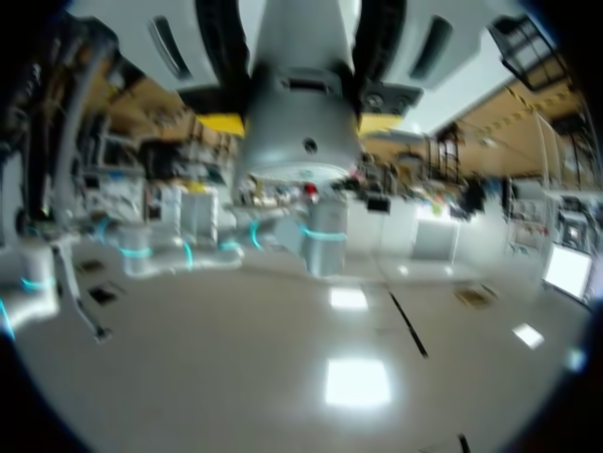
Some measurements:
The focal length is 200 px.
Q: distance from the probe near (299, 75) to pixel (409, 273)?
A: 15.8 ft
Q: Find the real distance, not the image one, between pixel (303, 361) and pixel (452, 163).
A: 13.1 ft
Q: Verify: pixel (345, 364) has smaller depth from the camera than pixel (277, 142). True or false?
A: false
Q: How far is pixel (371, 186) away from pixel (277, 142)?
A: 15.0 ft
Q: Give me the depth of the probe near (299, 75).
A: 0.2 ft
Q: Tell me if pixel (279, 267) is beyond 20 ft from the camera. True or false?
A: false
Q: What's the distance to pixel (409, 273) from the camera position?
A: 12.9 ft
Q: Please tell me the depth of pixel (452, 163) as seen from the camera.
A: 9.2 ft
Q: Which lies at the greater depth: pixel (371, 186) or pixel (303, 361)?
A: pixel (371, 186)
